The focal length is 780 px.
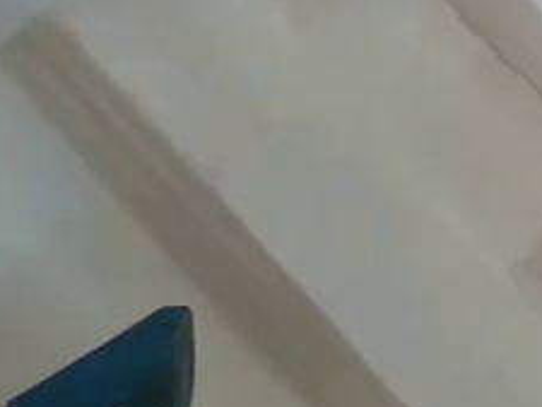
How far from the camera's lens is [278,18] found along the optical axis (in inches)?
8.01

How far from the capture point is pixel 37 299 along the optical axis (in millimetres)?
189

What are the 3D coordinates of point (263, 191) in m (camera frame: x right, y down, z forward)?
(-0.001, -0.003, 0.200)

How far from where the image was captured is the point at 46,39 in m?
0.194

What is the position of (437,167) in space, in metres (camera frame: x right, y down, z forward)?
(0.044, -0.010, 0.207)

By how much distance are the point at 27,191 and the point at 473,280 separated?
11.5 cm

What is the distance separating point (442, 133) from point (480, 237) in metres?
0.030

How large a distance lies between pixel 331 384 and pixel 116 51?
0.098 metres

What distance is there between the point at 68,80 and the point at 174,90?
0.083 ft

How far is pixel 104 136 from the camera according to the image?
0.639ft

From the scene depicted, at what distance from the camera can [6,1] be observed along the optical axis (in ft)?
0.635

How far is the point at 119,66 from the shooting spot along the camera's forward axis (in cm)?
19.6

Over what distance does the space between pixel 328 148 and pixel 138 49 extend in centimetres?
5.3

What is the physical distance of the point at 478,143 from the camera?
209 mm

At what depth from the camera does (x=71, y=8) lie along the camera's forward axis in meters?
0.196

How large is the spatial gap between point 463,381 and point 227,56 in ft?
0.342

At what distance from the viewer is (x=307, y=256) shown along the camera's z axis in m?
0.200

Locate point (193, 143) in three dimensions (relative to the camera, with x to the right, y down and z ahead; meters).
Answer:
(-0.019, -0.015, 0.198)
